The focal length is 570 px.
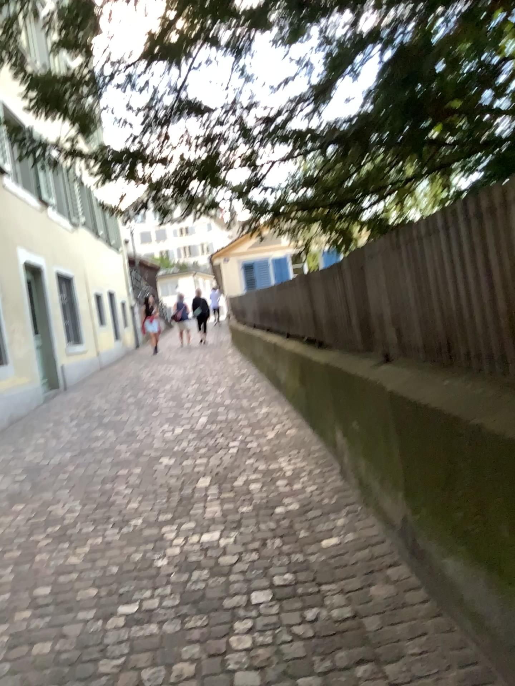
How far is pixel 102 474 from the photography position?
13.9 feet

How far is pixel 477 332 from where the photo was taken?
1.95 metres

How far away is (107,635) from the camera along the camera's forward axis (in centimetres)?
231

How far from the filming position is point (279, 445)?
450 centimetres

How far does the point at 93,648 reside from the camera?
7.22 ft

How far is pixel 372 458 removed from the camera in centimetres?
294

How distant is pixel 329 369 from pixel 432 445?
163 cm

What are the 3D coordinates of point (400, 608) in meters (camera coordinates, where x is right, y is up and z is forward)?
(0.58, -1.11, 2.31)

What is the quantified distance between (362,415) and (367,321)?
1.68 feet

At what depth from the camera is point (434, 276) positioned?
219 centimetres

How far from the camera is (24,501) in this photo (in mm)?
3928

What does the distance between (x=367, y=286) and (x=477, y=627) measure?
172cm

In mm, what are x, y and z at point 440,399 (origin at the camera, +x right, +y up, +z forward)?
(661, -230, 2053)

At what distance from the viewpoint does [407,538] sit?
8.27 ft

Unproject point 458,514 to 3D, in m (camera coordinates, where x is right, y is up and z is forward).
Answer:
(0.67, -0.59, 1.89)

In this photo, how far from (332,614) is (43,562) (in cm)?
162
